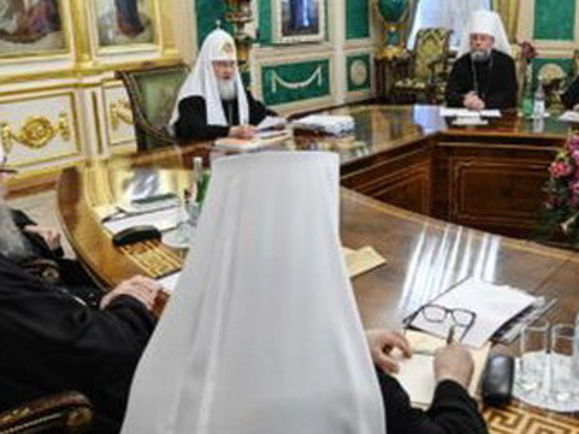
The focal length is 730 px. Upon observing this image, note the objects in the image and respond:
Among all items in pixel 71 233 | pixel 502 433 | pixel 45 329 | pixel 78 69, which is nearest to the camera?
pixel 502 433

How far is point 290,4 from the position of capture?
8.98m

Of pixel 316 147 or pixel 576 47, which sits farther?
pixel 576 47

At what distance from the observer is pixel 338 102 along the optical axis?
9.87 meters

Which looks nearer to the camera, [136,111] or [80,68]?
[136,111]

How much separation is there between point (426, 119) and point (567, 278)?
113 inches

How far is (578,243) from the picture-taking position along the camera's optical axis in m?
2.79

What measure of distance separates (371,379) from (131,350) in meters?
0.82

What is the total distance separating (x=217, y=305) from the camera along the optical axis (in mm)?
1087

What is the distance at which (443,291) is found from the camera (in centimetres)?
202

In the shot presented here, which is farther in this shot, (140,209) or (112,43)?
(112,43)

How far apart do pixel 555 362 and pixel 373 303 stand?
55 cm

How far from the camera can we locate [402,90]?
31.3 ft

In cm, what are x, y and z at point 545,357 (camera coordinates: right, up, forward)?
(58, -32, 160)

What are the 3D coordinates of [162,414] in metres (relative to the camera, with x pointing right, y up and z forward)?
(-0.19, -0.29, 1.11)

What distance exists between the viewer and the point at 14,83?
6672 millimetres

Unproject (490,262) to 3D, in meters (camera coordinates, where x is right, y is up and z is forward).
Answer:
(0.63, -0.14, 2.24)

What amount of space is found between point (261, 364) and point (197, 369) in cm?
10

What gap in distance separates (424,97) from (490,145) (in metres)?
5.05

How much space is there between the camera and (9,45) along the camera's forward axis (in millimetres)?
6659

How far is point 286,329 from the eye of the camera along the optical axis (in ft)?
3.54

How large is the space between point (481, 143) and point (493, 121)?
0.36m

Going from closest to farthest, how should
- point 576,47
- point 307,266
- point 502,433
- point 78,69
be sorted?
point 307,266 < point 502,433 < point 78,69 < point 576,47
